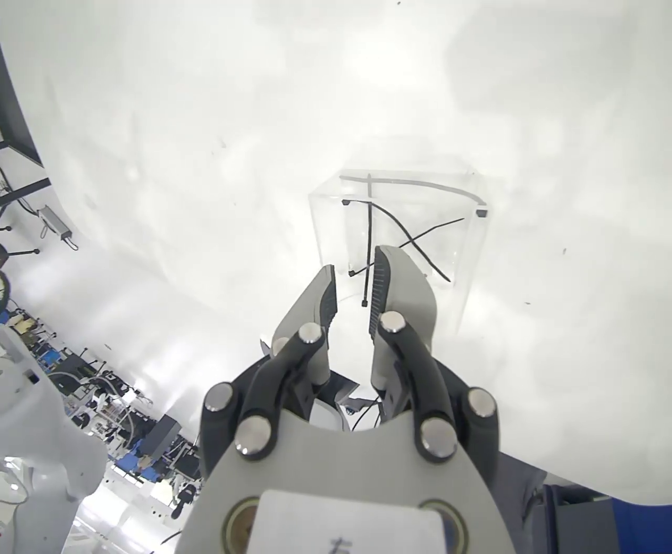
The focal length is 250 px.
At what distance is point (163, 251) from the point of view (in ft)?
0.929

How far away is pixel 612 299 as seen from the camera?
148 millimetres

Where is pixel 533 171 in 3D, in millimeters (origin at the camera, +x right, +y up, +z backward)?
(97, 46, -125)

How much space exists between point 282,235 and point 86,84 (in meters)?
0.209

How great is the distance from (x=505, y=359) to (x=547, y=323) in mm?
51

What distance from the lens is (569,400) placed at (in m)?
0.210

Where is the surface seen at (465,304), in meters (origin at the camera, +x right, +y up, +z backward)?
(0.092, -0.031, -0.186)

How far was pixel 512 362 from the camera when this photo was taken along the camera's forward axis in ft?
0.673

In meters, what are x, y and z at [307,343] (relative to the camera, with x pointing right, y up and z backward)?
(-0.012, -0.027, -0.083)

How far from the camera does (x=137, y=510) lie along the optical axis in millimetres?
2655

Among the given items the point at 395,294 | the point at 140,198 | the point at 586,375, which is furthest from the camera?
the point at 140,198

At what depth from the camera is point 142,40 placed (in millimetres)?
148

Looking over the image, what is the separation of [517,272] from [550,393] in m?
0.142

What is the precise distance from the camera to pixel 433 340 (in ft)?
0.719

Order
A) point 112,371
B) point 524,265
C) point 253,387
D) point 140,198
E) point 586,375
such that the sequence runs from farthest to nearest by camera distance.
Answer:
point 112,371
point 140,198
point 586,375
point 524,265
point 253,387

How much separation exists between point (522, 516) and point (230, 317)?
0.737 metres

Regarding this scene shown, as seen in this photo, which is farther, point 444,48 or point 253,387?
point 444,48

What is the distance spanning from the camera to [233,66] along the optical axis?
0.464 feet

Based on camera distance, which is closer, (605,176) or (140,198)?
(605,176)

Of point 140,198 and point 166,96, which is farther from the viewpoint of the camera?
point 140,198

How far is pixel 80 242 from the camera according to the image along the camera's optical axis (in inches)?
76.08

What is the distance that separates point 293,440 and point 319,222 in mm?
146

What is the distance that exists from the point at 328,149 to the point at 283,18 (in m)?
0.068
